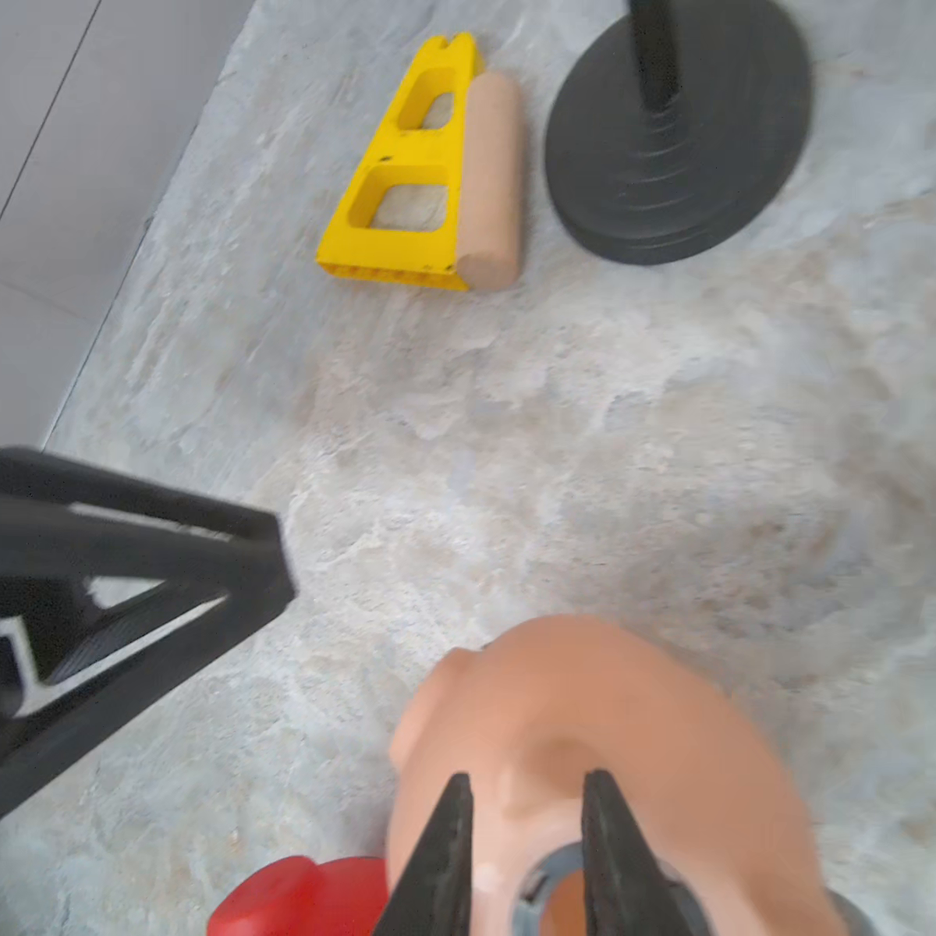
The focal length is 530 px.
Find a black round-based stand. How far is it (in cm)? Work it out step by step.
Position in the image: (678, 125)
Opposite edges: (547, 132), (806, 132)
Apparent size = 806 - 547 = 259 px
True size: about 11.3 cm
Distance from the camera = focal length * true size / apparent size = 530 * 11.3 / 259 = 23.1 cm
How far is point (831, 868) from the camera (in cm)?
17.7
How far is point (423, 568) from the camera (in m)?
0.26
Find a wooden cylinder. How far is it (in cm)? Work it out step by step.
Position in the image: (491, 209)
Opposite edges: (463, 179), (522, 182)
Apparent size = sqrt((522 - 463)^2 + (182 - 179)^2) = 59 px
True size: about 2.8 cm
Distance from the camera = focal length * true size / apparent size = 530 * 2.8 / 59 = 25.2 cm
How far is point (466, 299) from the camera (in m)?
0.27
